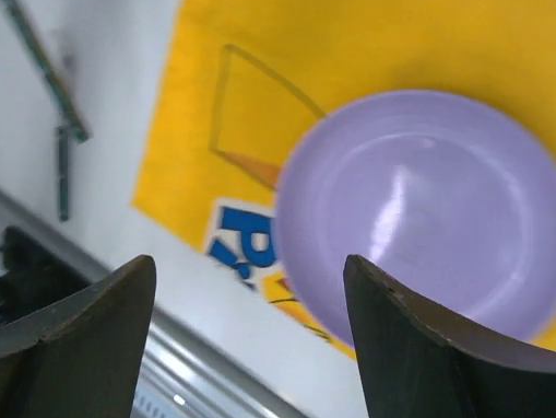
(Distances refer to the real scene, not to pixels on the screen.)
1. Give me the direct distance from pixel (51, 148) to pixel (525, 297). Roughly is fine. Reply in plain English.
Roughly 19 inches.
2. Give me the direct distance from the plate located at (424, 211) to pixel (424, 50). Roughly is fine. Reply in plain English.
Roughly 4 inches.
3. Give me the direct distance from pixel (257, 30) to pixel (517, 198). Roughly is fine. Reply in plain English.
Roughly 9 inches.
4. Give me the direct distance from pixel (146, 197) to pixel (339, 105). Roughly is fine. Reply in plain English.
Roughly 9 inches.
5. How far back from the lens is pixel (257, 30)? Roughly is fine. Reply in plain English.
It's about 13 inches away.
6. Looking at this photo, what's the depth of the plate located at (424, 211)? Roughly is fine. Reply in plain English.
It's about 12 inches away.
